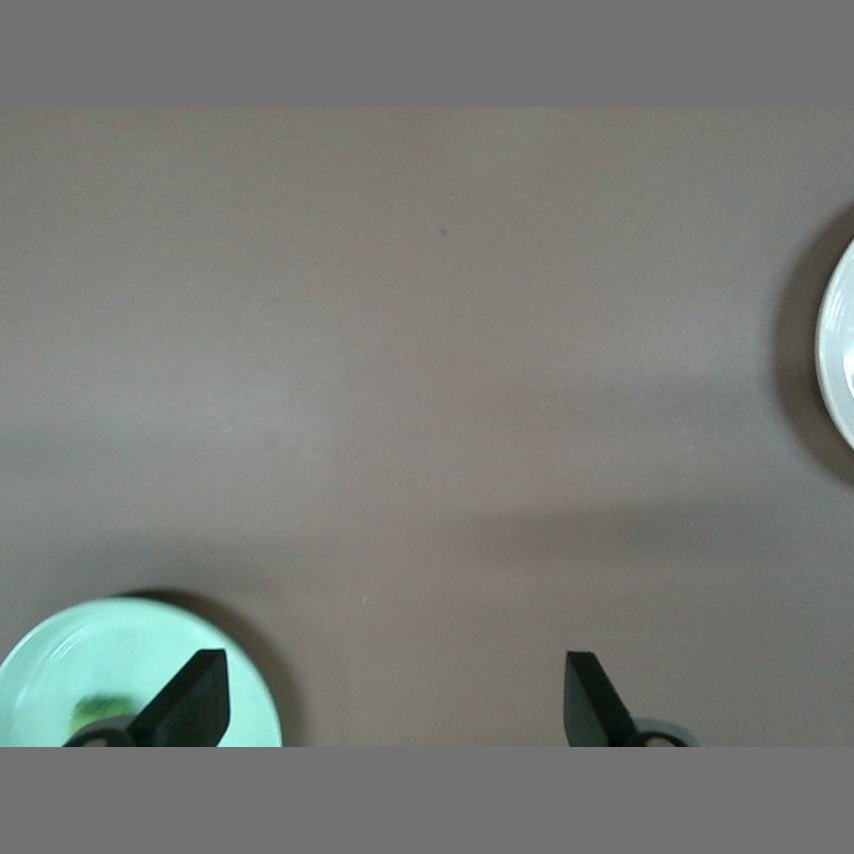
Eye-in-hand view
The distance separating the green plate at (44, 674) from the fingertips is 13.7 inches.
